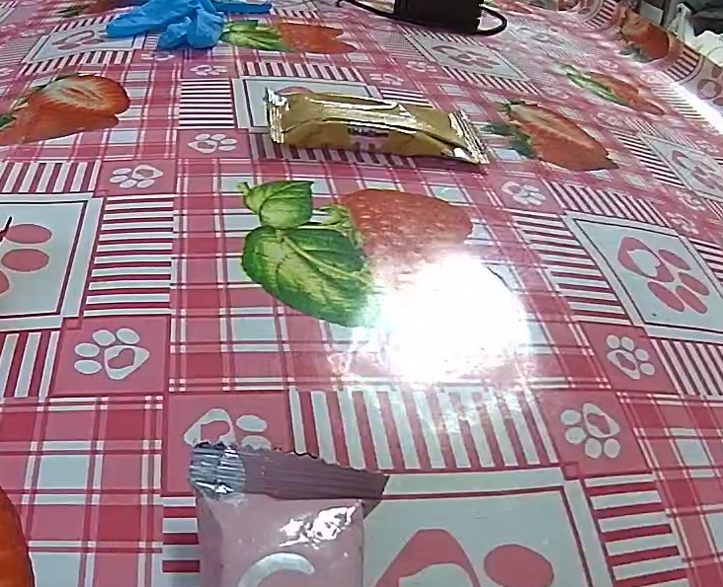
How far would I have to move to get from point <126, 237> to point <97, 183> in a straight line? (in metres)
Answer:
about 0.04 m
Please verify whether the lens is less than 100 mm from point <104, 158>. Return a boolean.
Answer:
false
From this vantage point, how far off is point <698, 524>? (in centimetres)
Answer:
about 14 cm
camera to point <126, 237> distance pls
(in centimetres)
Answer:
about 18 cm
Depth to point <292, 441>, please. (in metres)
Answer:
about 0.13 m
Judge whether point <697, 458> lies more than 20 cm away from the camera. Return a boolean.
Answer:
false
